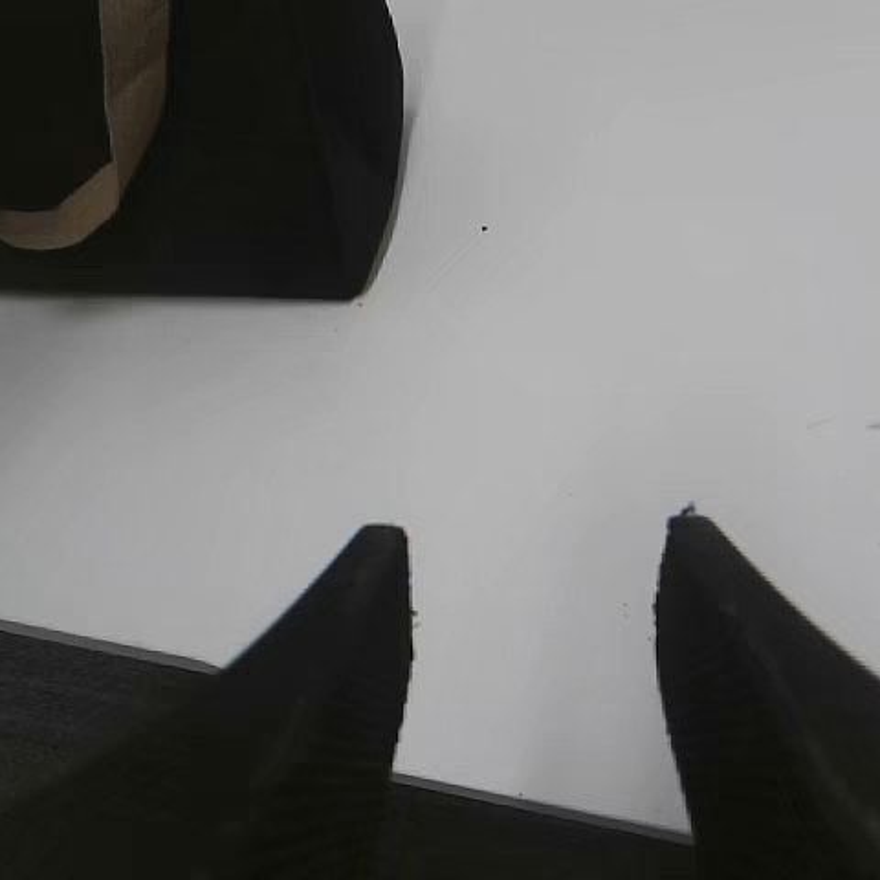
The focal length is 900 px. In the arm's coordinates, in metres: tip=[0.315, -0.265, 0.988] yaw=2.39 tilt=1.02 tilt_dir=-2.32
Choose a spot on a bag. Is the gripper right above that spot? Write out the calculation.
Bag: pixel (52, 110)
Spot straight below the gripper: (530, 855)
Offset right in the image ≈ -0.197 m
Offset up in the image ≈ 0.273 m
Image right, in the arm's axes = (cos(yaw), sin(yaw)) = (cos(2.39), sin(2.39)) = (-0.731, 0.683)
Image up, in the arm's axes = (-sin(yaw), cos(yaw)) = (-0.683, -0.731)
Move = offset right * image right + offset up * image up = -0.197 * (-0.731, 0.683) + 0.273 * (-0.683, -0.731) = (-0.042, -0.334) m
New position = tip + move = (0.315, -0.265) + (-0.042, -0.334) = (0.273, -0.599) m
Distance to move = sqrt((-0.042)^2 + (-0.334)^2) = 0.337 m
Lined up (within 0.02 m)? 0.337 >= 0.02, so no
